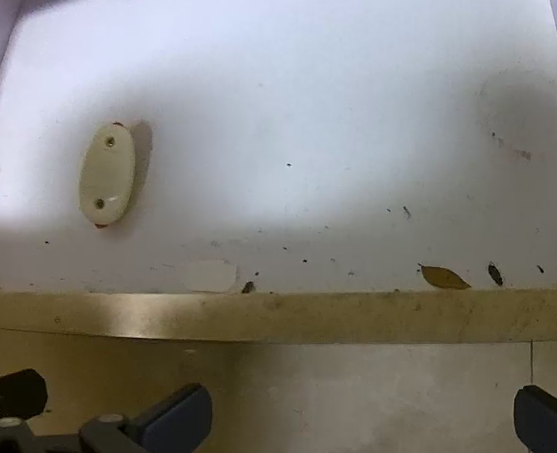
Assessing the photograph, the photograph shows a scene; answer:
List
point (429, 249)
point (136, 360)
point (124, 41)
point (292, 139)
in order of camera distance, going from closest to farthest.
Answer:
point (429, 249), point (292, 139), point (124, 41), point (136, 360)

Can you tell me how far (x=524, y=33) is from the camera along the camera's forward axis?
0.229 meters

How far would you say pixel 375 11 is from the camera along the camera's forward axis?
251 mm

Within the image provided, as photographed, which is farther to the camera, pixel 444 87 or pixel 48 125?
pixel 48 125

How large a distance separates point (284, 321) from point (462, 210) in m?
0.123

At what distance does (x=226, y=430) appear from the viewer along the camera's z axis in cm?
31.6

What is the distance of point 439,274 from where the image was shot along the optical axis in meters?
0.213

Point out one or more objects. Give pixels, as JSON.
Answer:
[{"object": "dry leaf", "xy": [444, 279]}]

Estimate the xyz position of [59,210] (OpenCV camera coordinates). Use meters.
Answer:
(-0.139, -0.013, 0.273)

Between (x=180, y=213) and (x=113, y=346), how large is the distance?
0.156m

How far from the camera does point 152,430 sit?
9.7 cm

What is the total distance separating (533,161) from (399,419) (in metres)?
0.192

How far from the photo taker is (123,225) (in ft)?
0.849

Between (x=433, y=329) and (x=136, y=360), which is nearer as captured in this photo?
(x=433, y=329)

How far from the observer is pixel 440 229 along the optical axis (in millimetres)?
218

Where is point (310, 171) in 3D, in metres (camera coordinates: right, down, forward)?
(0.016, -0.028, 0.239)

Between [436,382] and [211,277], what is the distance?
0.170m

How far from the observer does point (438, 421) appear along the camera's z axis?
0.938ft
